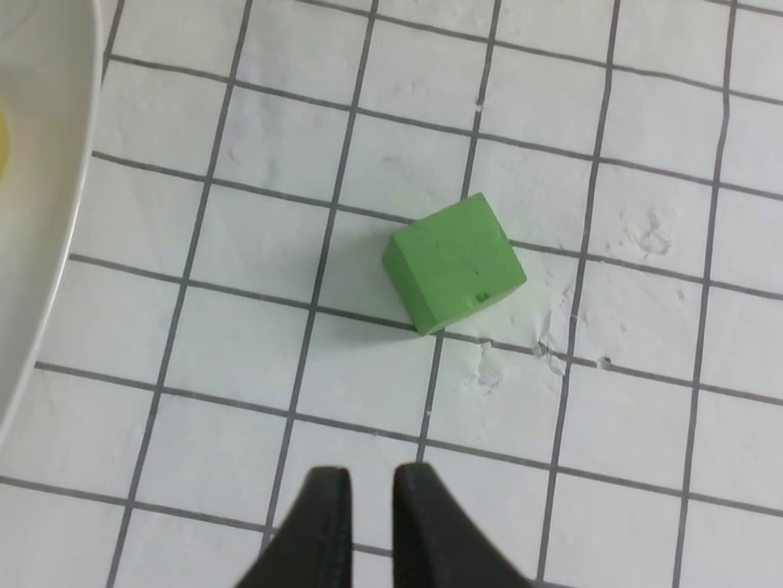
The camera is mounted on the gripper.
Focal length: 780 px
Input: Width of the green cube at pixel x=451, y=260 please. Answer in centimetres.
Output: 4.3 centimeters
